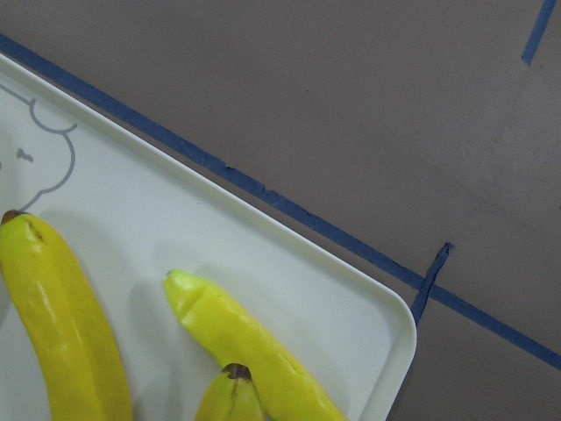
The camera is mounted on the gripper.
Work out how far the spot at (392,228) is from the camera's viewpoint. Measure in cm. Just the number.

29.0

Estimate depth: the spot at (279,202). Measure in cm. Just the number.

27.8

What's the depth of the spot at (373,283) in this frame? Measure in cm. Just the number.

27.3

